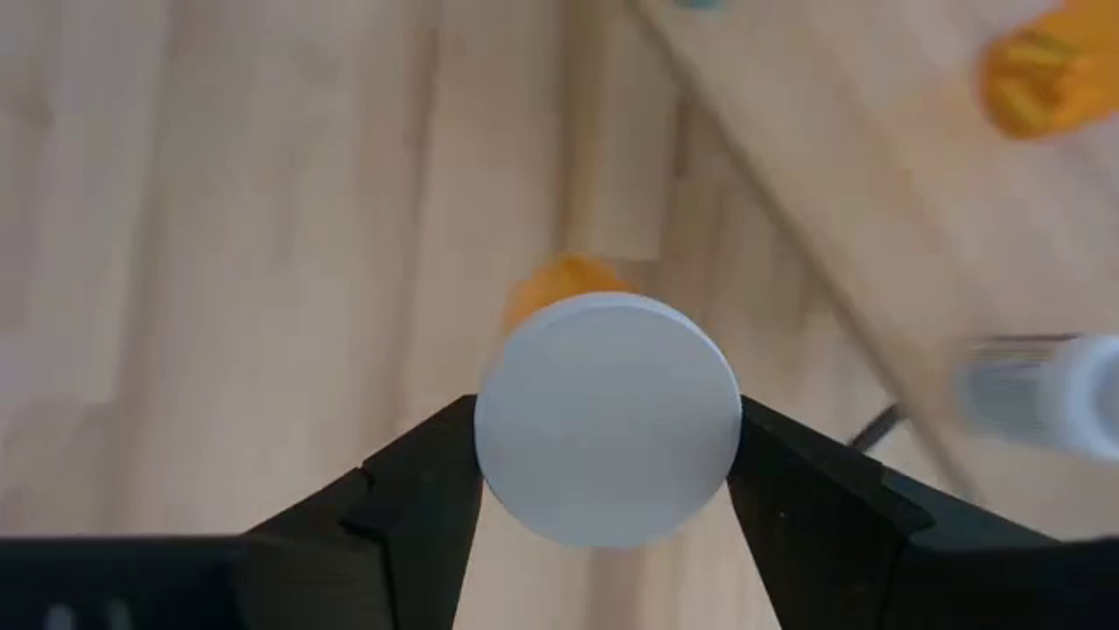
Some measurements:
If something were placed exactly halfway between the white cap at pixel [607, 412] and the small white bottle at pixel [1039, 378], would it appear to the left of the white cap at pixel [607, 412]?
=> no
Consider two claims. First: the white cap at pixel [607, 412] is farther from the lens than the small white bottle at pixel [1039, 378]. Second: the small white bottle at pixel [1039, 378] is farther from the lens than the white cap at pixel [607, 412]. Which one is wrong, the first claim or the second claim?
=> the first claim
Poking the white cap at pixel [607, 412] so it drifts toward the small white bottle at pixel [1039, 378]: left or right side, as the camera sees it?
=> left
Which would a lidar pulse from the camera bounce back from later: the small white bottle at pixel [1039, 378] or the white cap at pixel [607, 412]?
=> the small white bottle
